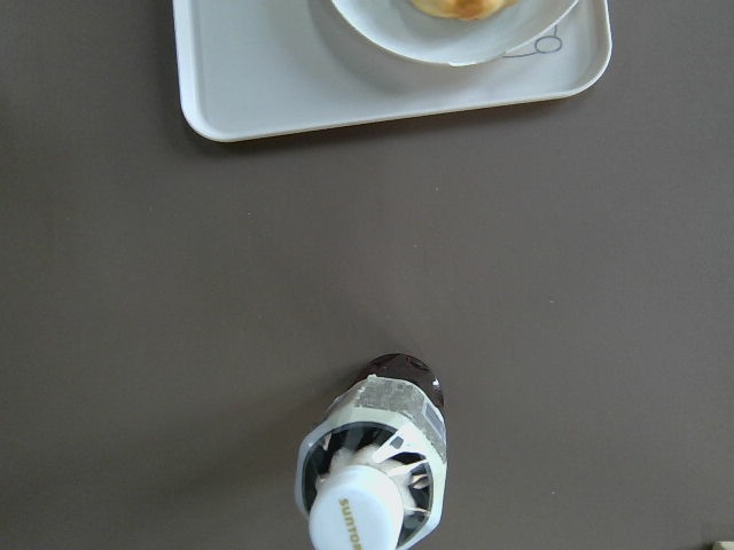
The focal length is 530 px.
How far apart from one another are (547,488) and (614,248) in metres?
0.172

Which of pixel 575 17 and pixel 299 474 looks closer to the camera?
pixel 299 474

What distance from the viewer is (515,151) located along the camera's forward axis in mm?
375

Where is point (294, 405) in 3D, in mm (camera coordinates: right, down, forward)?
(-55, 97, 389)

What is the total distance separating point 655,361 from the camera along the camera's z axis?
0.360 meters

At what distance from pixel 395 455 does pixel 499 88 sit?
10.88 inches

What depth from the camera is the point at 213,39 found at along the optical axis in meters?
0.403

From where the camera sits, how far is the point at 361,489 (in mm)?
175

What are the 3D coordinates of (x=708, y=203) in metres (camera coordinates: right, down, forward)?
(0.230, -0.047, 0.358)

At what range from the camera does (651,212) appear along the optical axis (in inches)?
14.27

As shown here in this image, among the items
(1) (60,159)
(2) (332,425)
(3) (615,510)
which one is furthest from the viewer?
(1) (60,159)

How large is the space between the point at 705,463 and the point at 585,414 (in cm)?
8.4

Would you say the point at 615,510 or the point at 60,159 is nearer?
the point at 615,510

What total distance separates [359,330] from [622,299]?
0.601ft

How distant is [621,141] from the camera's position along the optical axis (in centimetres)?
36.6

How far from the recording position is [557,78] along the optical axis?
1.215ft

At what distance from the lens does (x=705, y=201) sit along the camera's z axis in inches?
14.11

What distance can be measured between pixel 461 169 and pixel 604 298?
5.27 inches

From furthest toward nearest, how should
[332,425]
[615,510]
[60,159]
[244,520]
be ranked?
[60,159] > [244,520] > [615,510] > [332,425]

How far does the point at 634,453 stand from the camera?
1.180 feet

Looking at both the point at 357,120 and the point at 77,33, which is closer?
the point at 357,120

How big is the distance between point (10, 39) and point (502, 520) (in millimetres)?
530

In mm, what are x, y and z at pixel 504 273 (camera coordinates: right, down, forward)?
(96, 0, 374)
